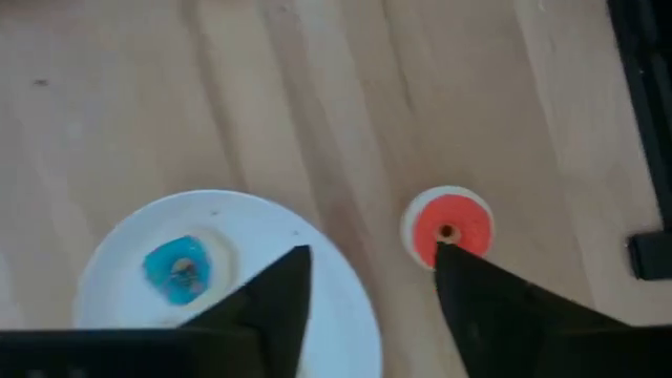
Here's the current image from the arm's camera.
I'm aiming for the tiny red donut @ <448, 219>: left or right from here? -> right
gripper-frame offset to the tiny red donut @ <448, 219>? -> right 2.0 inches, down 0.9 inches, forward 3.0 inches
